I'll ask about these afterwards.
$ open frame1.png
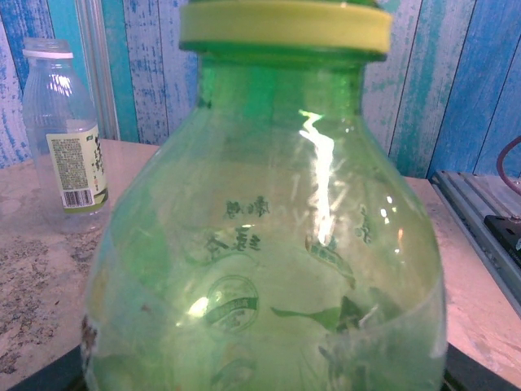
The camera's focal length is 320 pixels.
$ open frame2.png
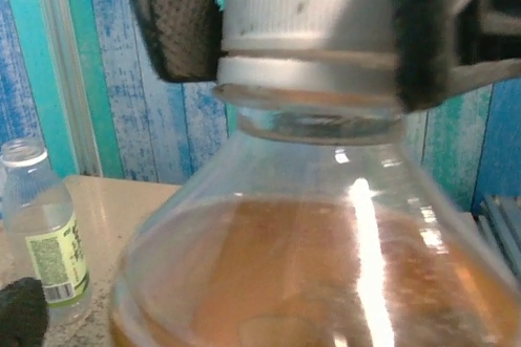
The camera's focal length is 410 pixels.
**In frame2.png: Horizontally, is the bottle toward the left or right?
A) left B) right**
A

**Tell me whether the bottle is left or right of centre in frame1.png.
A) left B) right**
A

